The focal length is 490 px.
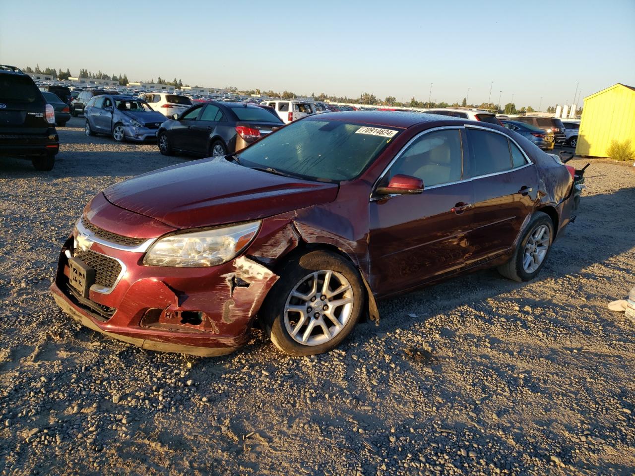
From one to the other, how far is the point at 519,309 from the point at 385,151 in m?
2.05

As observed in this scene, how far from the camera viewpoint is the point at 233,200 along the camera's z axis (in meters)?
3.21

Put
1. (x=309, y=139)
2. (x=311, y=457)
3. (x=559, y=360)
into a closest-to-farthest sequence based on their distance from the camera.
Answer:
(x=311, y=457)
(x=559, y=360)
(x=309, y=139)

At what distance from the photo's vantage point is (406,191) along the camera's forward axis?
140 inches

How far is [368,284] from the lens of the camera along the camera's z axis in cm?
359

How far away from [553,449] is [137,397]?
2.38 m

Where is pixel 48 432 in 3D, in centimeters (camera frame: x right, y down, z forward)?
(-139, 101, 251)

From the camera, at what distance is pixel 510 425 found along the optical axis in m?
2.88

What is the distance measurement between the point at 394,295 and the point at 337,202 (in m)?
0.98

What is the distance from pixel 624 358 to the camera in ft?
12.4

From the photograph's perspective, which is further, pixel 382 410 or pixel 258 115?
pixel 258 115

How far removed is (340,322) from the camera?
3.49m

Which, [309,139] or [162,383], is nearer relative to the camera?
[162,383]

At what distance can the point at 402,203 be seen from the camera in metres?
3.74

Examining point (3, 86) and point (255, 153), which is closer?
point (255, 153)

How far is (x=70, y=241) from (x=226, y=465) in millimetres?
2059

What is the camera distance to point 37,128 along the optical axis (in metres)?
8.99

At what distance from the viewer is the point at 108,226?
124 inches

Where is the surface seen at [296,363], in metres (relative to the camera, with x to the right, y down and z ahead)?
(-0.14, 0.87, 3.34)

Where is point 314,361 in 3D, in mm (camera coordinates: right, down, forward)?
(-22, 858, 3381)

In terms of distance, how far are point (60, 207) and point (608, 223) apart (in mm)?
8923

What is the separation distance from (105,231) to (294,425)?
5.61 ft

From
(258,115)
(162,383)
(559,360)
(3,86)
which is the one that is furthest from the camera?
(258,115)
